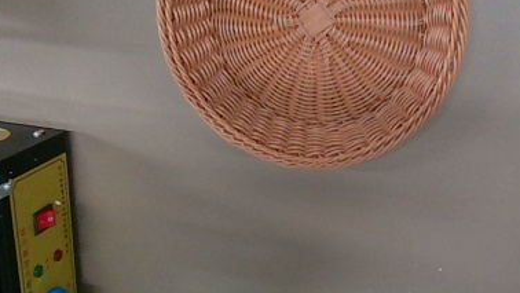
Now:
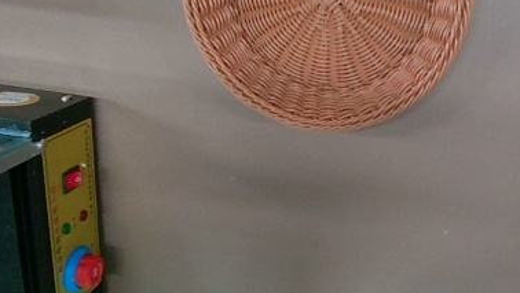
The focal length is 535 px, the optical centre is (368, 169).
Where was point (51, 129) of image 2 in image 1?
[20, 169]
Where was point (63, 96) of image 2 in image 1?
[36, 131]
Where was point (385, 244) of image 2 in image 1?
[377, 282]
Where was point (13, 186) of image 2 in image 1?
out of view
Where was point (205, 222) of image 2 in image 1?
[188, 259]
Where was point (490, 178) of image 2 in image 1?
[486, 214]
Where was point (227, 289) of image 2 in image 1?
out of view
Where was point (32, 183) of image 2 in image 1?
out of view
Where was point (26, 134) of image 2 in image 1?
out of view
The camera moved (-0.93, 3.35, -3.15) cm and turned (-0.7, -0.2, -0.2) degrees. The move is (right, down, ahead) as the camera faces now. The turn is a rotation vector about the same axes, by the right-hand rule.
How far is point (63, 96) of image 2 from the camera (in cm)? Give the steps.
Match in image 1: (36, 131)
Lens distortion: small
With the camera's turn undone = (36, 131) rotated by (0.7, 0.2, 0.2) degrees = (38, 123)
Shift in y = 123 - 96 = 27 px
Pixels from centre = 123 - 169 = -46 px
Depth = (focal length × move down - pixels from centre × move ahead) / shift = (535 × 3.35 - (-46) × (-3.15)) / 27 = (1792.25 - 144.9) / 27 = 1647.35 / 27 = 61.0 cm
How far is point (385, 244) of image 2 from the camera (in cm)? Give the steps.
Match in image 1: (377, 282)
Lens distortion: small
With the camera's turn undone = (377, 282) rotated by (0.7, 0.2, 0.2) degrees = (378, 275)
Shift in y = 275 - 244 = 31 px
Pixels from centre = 275 - 169 = 106 px
Depth = (focal length × move down - pixels from centre × move ahead) / shift = (535 × 3.35 - 106 × (-3.15)) / 31 = (1792.25 - (-333.9)) / 31 = 2126.15 / 31 = 68.6 cm
